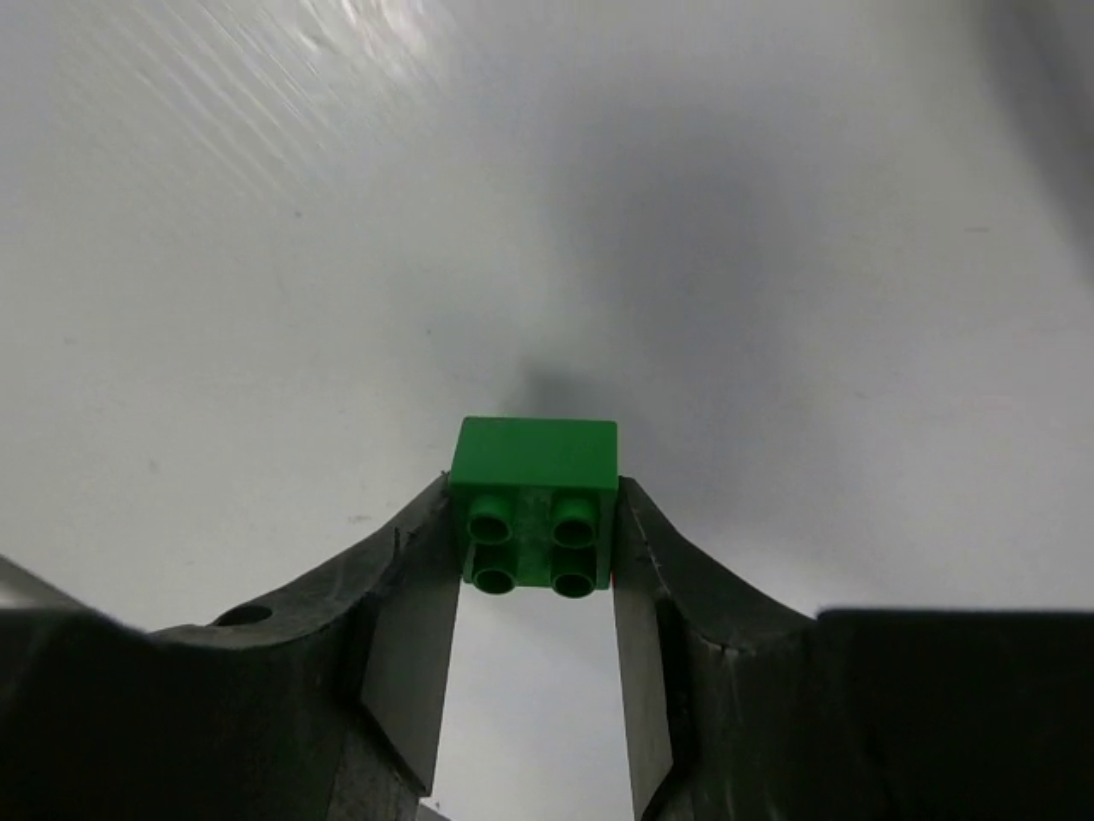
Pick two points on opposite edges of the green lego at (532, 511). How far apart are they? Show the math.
Actual size ≈ 3.6 cm
Opposite edges: (530, 586), (536, 420)
Size in pixels = sqrt((536 - 530)^2 + (586 - 420)^2) = 166 px
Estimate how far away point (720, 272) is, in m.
0.138
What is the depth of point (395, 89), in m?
0.122
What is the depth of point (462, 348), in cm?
15.3
